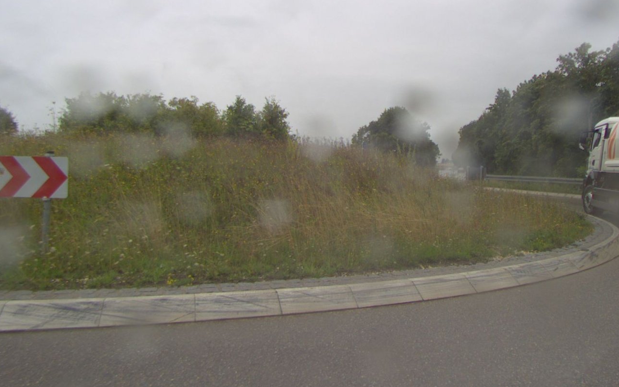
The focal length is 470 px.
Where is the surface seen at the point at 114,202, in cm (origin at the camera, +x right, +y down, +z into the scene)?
(-259, 11, 637)

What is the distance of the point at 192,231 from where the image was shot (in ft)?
21.8

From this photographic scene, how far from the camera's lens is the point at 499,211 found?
9904 millimetres

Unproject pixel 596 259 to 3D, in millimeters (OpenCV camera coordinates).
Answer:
(4422, 973, 7307)

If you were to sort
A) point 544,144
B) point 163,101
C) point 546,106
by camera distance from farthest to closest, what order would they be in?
1. point 546,106
2. point 544,144
3. point 163,101

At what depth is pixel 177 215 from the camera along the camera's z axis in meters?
7.35

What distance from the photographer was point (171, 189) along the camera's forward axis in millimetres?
8034

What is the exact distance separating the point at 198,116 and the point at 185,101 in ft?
4.63

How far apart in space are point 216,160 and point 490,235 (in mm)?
5218

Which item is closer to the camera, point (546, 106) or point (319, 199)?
point (319, 199)

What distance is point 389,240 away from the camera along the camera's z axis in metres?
6.84

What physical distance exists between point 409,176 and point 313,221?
194 inches

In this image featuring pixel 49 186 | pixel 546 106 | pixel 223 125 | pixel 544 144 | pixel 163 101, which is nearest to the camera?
pixel 49 186

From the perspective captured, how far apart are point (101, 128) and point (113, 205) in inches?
38.6

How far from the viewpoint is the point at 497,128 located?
63376mm

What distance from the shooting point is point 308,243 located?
21.5 ft

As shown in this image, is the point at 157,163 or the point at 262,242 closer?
the point at 262,242

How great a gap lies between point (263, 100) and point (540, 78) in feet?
120

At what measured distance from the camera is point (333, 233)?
282 inches

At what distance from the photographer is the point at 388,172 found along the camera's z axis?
10.7 meters

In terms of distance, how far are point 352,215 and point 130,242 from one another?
3613mm

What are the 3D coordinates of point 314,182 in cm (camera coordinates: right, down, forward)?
(9, -22, 967)
